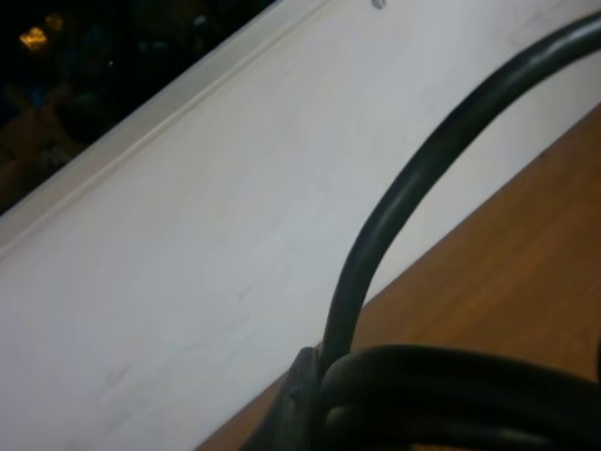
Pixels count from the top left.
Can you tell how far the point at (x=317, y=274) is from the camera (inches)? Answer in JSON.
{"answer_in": 22.2}
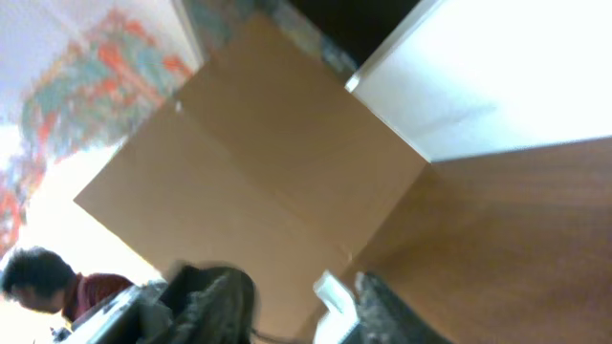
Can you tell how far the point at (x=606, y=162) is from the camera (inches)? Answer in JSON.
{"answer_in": 19.2}
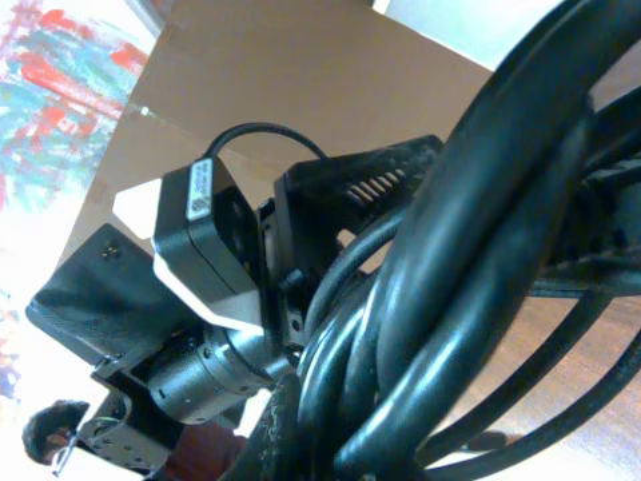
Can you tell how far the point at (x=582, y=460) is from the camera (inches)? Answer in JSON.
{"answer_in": 16.6}
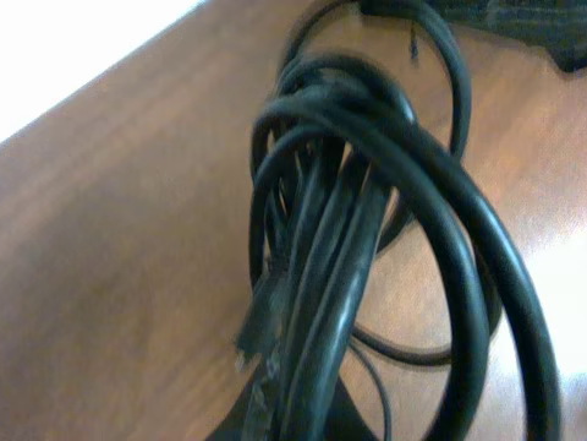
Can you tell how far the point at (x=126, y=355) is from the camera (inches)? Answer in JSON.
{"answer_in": 14.0}
